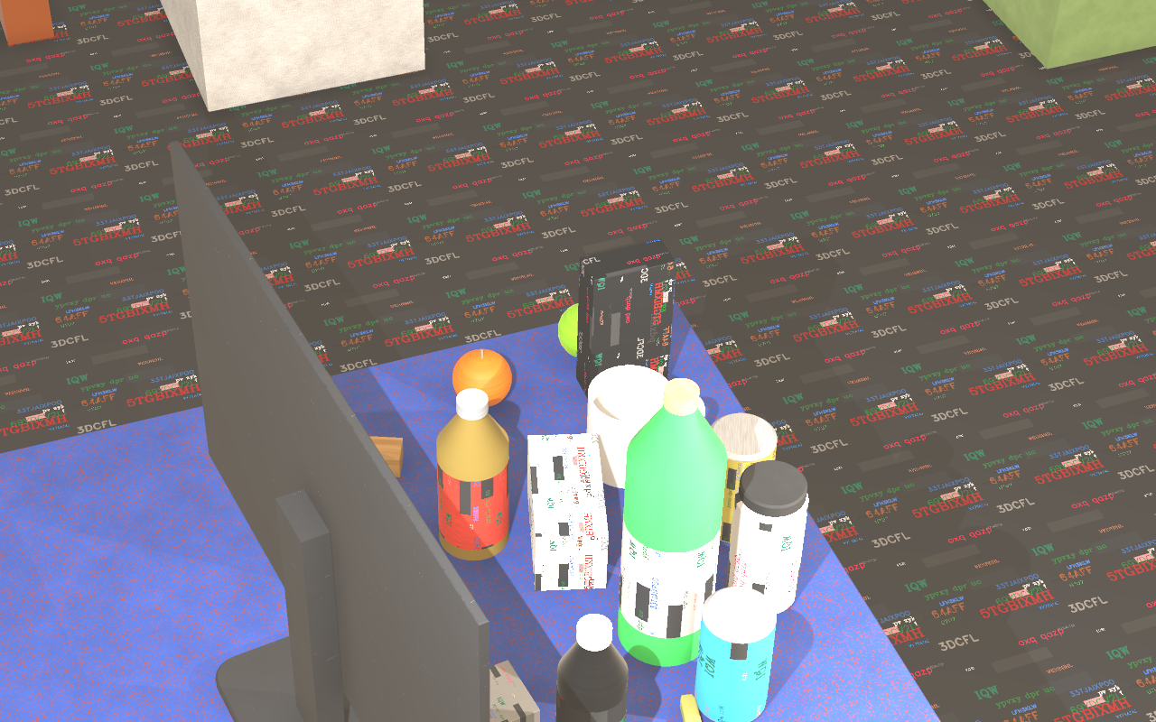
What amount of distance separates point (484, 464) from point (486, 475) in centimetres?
1.4

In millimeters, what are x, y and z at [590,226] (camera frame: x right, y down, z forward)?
(22, -247, 4003)

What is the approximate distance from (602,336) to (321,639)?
530 millimetres

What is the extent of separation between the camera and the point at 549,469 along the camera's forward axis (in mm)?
2112

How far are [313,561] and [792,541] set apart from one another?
1.555ft

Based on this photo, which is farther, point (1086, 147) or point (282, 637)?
point (1086, 147)

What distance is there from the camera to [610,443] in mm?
2167

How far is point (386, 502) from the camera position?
62.63 inches

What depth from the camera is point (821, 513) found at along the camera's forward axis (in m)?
3.476

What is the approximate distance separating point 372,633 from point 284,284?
7.126 ft

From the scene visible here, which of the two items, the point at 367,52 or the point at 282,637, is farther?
the point at 367,52

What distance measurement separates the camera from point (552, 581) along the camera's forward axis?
2.090 metres

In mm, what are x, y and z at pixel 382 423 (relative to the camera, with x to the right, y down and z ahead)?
(-203, 65, 2264)

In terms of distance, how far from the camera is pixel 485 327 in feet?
12.431

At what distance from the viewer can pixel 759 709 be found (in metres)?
1.980

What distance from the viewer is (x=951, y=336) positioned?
3799 mm

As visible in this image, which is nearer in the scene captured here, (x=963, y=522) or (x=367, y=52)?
(x=963, y=522)

